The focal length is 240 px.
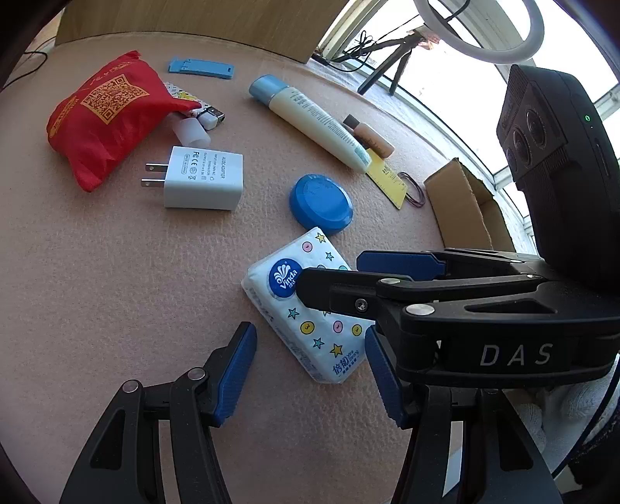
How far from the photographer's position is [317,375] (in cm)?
11.5

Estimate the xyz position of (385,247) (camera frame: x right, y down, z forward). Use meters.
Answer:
(0.065, -0.015, 0.205)

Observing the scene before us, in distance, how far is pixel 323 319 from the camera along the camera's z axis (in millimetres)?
116

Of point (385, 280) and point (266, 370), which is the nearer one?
point (385, 280)

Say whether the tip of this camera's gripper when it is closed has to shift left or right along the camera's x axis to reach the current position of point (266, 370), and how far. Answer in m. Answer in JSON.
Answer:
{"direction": "left", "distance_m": 0.024}

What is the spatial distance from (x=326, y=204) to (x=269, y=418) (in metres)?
0.142

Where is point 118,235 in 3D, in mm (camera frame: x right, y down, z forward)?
(-109, -17, 102)

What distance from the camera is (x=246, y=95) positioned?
7.72 inches

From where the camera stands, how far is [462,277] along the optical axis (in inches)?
4.70

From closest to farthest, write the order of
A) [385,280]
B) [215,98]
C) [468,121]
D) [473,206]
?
[385,280], [215,98], [473,206], [468,121]

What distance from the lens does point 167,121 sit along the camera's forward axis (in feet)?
0.458

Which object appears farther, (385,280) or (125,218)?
(125,218)

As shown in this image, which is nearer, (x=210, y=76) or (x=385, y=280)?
(x=385, y=280)

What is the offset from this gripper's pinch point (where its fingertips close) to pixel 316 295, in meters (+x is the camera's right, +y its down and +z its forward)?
(0.003, -0.021, -0.024)

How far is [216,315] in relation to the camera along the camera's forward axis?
0.385 ft

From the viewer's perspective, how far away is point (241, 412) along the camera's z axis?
10.3 centimetres

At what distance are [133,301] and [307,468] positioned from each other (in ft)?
0.444

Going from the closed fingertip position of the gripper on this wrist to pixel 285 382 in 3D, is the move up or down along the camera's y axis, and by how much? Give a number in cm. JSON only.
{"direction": "down", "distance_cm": 3.1}

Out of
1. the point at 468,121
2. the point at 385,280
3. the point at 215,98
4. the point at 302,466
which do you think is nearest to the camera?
the point at 385,280

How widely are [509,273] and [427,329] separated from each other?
8.5cm

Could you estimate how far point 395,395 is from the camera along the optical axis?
0.228 ft

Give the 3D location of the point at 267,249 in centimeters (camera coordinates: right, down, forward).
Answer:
(-2.8, -0.9, 14.7)

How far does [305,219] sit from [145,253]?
0.104m

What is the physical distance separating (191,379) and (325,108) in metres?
0.308

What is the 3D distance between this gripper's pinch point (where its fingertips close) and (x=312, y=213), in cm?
7.5

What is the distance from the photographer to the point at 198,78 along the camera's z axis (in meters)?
0.174

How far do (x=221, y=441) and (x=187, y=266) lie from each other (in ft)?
0.315
